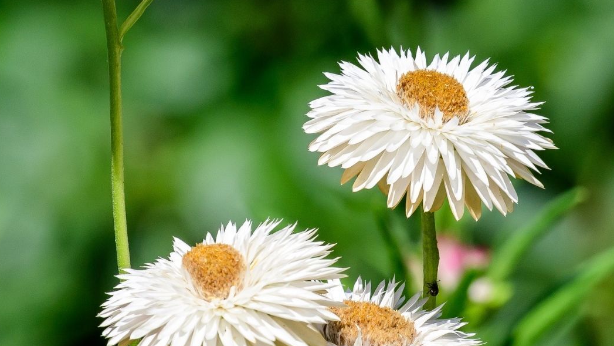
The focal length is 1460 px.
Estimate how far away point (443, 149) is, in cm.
27.6
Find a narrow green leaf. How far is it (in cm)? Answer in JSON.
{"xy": [532, 234], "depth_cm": 40.7}
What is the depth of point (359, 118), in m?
0.278
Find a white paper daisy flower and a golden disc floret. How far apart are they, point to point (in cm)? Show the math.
White paper daisy flower: pixel (430, 130), depth ≈ 28.0 cm
Golden disc floret: pixel (433, 93), depth ≈ 28.3 cm
Difference in the image plane ≈ 0.7 cm
Depth difference = 28.3 - 28.0 = 0.3 cm
Distance = √(difference in the image plane² + depth difference²) = √(0.7² + 0.3²) = 0.8 cm
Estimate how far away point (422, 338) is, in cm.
27.2
